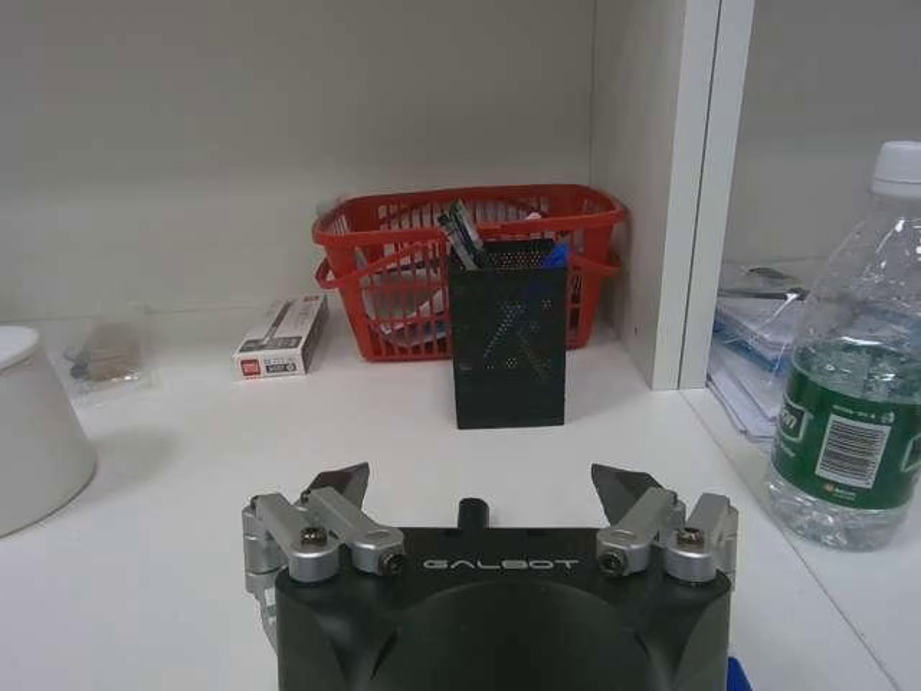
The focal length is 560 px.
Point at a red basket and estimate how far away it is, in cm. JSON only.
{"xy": [384, 244], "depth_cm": 41.8}
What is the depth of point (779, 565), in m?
0.257
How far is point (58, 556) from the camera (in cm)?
29.4
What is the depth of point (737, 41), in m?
0.313
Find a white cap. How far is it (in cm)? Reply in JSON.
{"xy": [897, 176], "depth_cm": 21.3}
